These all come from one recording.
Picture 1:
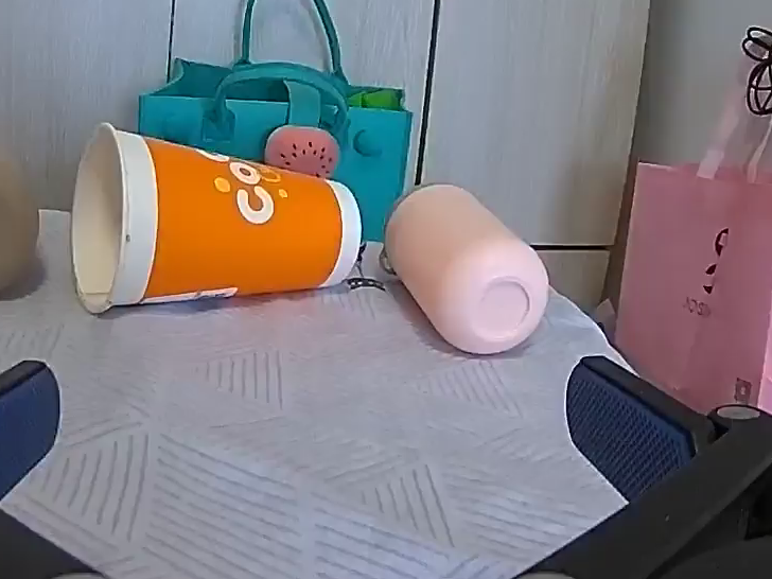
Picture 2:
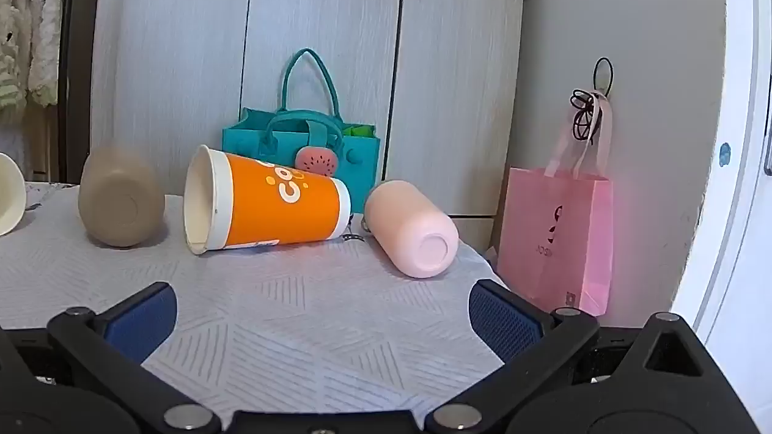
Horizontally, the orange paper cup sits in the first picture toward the left.
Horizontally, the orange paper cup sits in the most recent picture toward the left.
